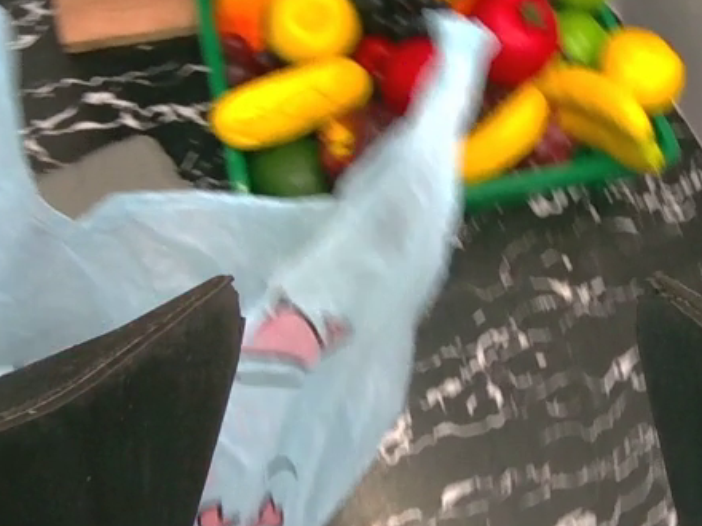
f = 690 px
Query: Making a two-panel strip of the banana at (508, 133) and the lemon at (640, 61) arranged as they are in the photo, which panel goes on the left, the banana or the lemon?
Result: the banana
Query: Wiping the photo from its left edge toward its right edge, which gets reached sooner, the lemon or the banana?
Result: the banana
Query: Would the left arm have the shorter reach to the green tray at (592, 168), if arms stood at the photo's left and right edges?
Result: no
